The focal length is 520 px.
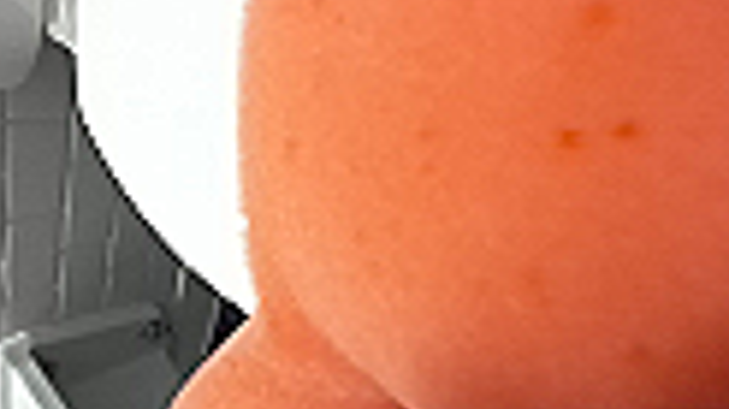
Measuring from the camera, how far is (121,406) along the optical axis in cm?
103.5

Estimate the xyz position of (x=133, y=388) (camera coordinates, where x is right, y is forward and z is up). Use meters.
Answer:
(-0.466, 1.064, -0.371)

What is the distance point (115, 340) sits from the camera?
40.16 inches

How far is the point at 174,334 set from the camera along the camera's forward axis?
117.7cm

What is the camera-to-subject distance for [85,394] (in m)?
1.001

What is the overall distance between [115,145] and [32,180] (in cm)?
49.0

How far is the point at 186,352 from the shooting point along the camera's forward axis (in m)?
1.245

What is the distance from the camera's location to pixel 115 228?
904 mm

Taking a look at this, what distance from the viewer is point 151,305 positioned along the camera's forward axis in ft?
3.519

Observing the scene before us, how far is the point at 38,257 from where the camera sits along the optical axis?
83.1 cm

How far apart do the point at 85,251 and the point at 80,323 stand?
15.8cm

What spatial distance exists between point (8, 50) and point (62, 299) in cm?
56.0

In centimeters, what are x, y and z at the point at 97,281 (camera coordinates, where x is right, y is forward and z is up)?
(-48.1, 94.5, -13.9)

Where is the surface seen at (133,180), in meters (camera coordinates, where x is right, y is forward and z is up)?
(-0.158, 0.356, 0.016)

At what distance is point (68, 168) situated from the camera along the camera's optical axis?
0.782 meters

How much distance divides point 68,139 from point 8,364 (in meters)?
0.403
